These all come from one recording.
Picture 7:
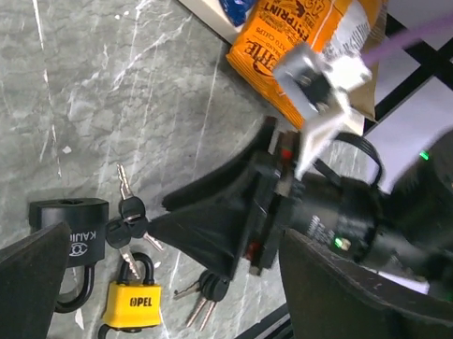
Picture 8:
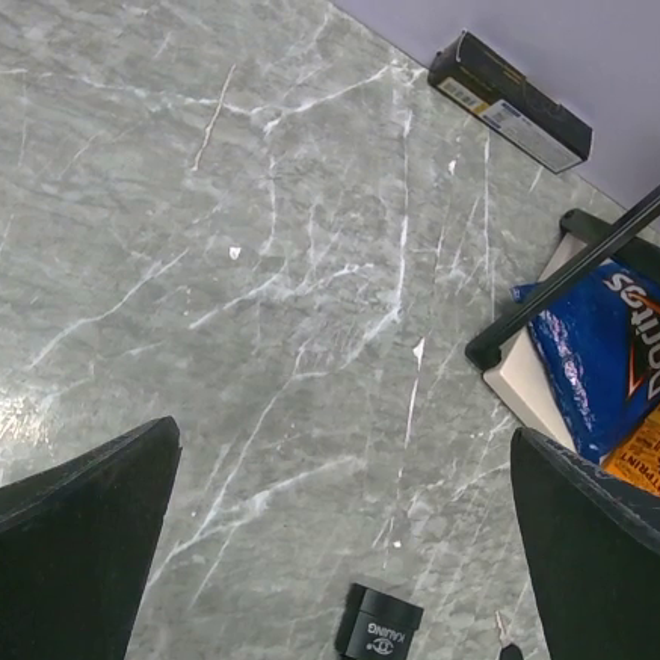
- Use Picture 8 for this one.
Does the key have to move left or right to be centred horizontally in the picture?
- left
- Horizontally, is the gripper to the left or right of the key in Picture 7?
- right
